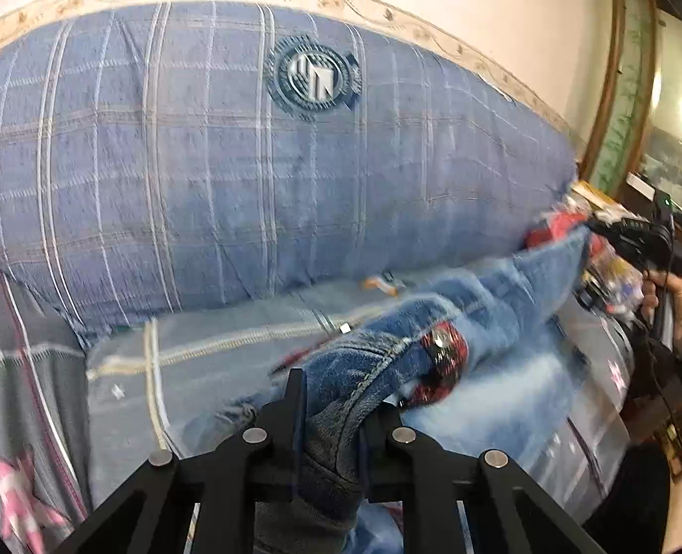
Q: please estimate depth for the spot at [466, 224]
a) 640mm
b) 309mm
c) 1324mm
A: a
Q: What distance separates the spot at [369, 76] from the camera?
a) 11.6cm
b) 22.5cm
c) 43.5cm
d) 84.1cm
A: c
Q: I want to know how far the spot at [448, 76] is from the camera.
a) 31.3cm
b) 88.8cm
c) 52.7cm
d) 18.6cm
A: c
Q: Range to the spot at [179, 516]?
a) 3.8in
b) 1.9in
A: b
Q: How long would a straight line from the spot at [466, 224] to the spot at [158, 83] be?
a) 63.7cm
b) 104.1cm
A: a
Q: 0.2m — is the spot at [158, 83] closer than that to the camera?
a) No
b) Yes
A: a
